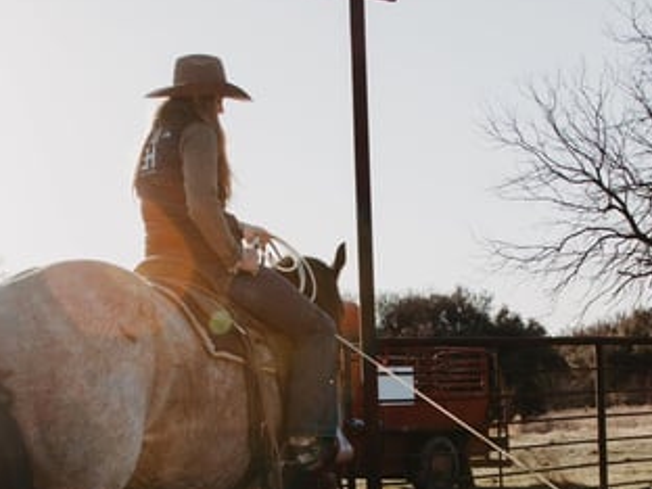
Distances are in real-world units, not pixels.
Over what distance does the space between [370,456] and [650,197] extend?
7986mm

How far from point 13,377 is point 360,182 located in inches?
169

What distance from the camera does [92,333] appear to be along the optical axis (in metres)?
2.83

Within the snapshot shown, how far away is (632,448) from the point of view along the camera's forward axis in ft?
48.9

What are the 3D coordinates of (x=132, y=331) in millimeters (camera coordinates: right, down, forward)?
(-635, 294, 2959)

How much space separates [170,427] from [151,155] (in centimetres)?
105

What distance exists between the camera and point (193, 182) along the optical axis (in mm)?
3360

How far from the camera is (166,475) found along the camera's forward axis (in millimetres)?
3258

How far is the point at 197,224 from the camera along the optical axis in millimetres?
3425

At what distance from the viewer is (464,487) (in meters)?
10.4

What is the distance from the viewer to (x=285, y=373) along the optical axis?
3.71 metres

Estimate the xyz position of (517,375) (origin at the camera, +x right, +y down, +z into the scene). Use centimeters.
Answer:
(472, 323, 2139)

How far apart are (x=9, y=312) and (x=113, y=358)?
0.34 metres

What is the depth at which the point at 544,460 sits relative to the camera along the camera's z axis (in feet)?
44.9

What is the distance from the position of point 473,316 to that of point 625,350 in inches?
392

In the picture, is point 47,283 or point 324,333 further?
point 324,333

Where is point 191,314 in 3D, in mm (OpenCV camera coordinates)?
(-493, 267, 3302)

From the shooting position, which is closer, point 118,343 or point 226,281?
point 118,343

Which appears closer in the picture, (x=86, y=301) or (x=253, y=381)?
(x=86, y=301)

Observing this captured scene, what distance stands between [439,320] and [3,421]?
25.7 metres

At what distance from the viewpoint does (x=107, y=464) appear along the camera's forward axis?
278 cm
